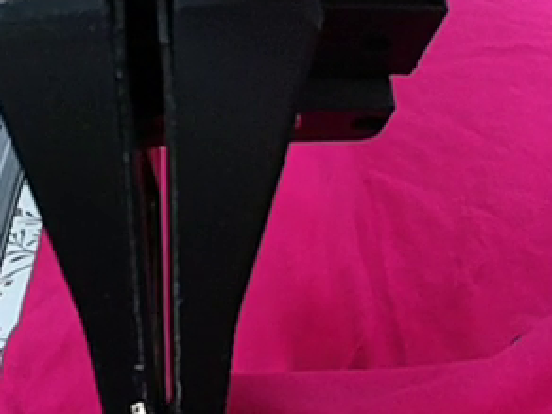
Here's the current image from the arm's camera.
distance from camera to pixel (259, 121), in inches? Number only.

3.2

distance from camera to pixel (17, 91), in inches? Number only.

3.1

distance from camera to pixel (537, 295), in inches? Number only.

7.6

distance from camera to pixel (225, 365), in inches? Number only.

3.3

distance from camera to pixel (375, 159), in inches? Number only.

10.2

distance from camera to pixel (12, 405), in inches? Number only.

7.2

